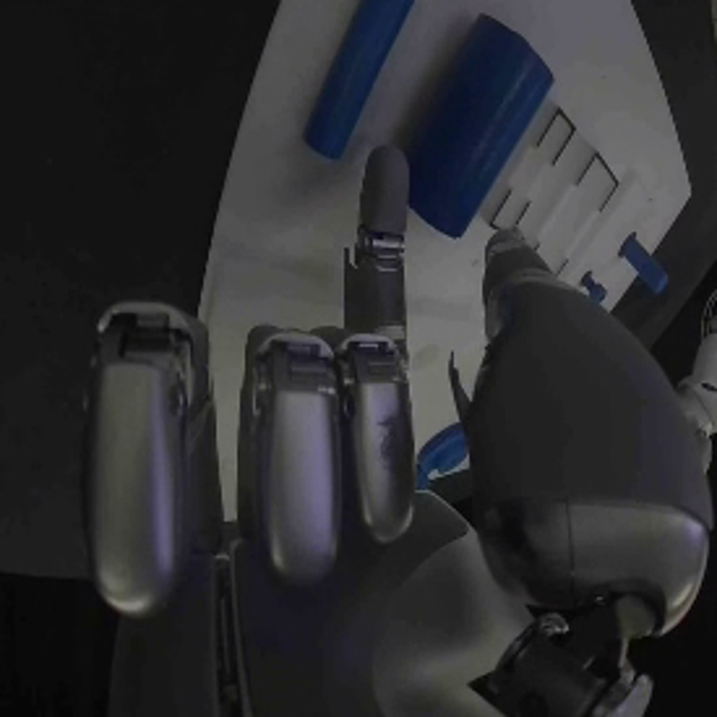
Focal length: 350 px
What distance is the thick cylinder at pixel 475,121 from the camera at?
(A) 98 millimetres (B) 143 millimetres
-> A
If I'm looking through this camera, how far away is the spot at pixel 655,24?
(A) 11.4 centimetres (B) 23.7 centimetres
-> A
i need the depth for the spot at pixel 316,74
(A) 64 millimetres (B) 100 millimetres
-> B
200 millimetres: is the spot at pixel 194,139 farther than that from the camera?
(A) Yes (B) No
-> B
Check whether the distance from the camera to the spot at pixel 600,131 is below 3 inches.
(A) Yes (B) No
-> B
